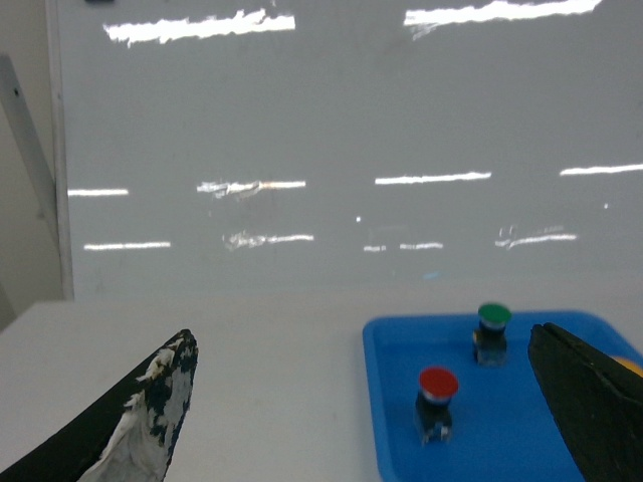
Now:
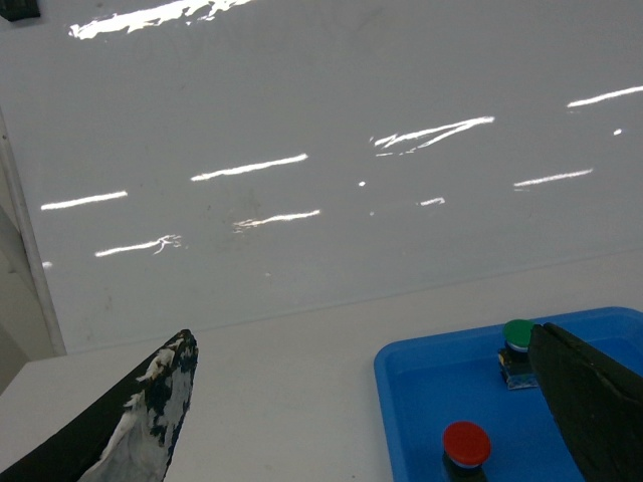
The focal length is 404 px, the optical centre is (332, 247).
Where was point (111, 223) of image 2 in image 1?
[139, 186]
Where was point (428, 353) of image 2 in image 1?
[411, 329]
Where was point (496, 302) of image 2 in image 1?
[475, 301]
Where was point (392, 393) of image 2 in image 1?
[376, 354]
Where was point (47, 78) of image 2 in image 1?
[108, 53]
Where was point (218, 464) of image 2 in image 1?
[213, 398]
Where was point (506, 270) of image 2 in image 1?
[487, 279]
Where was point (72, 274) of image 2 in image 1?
[95, 228]
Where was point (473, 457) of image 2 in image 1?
[443, 391]
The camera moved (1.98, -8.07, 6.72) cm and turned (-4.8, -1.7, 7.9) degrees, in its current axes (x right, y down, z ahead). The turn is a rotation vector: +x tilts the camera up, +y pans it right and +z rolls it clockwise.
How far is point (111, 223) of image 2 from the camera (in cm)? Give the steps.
Same point in image 1: (139, 186)
Lens distortion: small
Corrected for the turn = (139, 186) rotated by (4.8, 1.7, -7.9) degrees = (142, 179)
Disparity in y = 179 − 223 = -44 px
Pixels from centre = 179 − 247 = -68 px
Depth = (focal length × move down − pixels from centre × move ahead) ÷ disparity = (404 × (-8.07) − (-68) × 6.72) ÷ (-44) = (-3260.28 − (-456.96)) ÷ (-44) = -2803.32 ÷ (-44) = 63.7 cm
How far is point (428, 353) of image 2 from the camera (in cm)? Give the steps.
Same point in image 1: (411, 329)
Lens distortion: small
Corrected for the turn = (411, 329) rotated by (4.8, 1.7, -7.9) degrees = (431, 282)
Disparity in y = 282 − 353 = -71 px
Pixels from centre = 282 − 247 = 35 px
Depth = (focal length × move down − pixels from centre × move ahead) ÷ disparity = (404 × (-8.07) − 35 × 6.72) ÷ (-71) = (-3260.28 − 235.2) ÷ (-71) = -3495.48 ÷ (-71) = 49.2 cm
